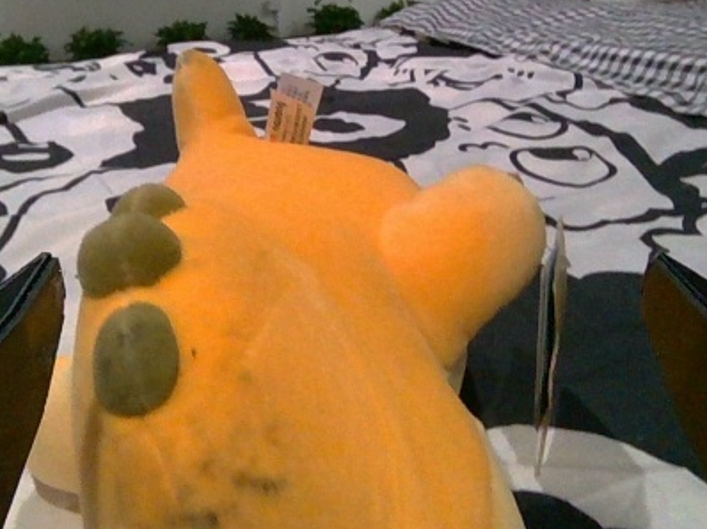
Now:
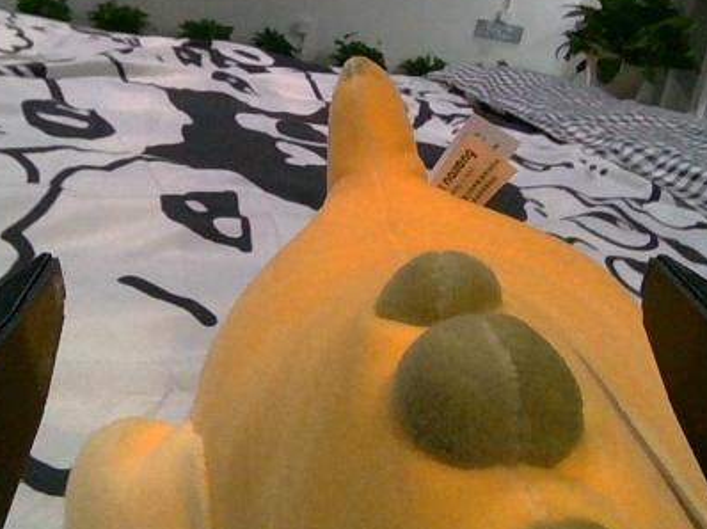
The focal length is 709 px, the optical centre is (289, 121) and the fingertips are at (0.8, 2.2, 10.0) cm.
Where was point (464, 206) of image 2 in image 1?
[266, 148]
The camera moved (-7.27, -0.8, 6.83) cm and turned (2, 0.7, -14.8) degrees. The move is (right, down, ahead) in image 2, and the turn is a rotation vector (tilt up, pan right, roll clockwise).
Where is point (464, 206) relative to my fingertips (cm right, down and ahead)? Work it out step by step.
In image 1: (266, 148)
Lens distortion: small
Without the rotation = (266, 148) rotated by (-2, -0.7, 14.8) degrees = (248, 165)
Parallax in x = 248 - 464 = -216 px
Pixels from centre = 248 - 289 = -41 px
Depth = (focal length * move right - pixels from centre * move ahead) / parallax = (709 * (-7.27) - (-41) * 6.83) / (-216) = (-5154.43 - (-280.03)) / (-216) = -4874.4 / (-216) = 22.6 cm
Right of the camera = (x - centre x) * depth / focal length = (464 - 289) * 22.6 / 709 = 5.6 cm
Down from the camera = (y - centre y) * depth / focal length = (206 - 121) * 22.6 / 709 = 2.7 cm
Offset = (right, down, depth) - fingertips = (5.6, 2.7, 22.6) - (0.8, 2.2, 10.0) = (4.8, 0.5, 12.6) cm
Between the fingers? no
